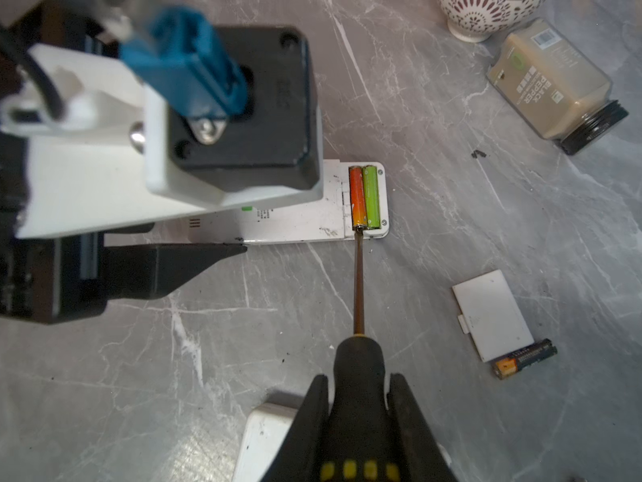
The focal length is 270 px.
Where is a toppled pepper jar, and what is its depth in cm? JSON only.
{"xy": [553, 78], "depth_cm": 20.8}
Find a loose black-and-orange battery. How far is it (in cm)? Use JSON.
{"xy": [526, 359], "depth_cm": 17.6}
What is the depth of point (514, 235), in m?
0.212
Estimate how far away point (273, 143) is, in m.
0.059
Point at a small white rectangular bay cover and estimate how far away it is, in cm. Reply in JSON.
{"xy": [493, 315], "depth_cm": 18.9}
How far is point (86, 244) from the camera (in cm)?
9.3
